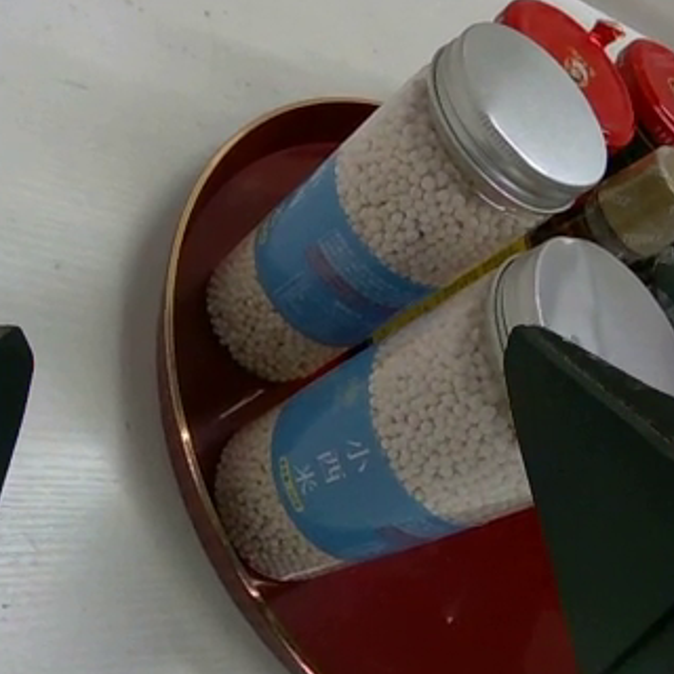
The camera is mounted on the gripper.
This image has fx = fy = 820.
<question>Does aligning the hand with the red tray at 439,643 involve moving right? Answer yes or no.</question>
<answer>yes</answer>
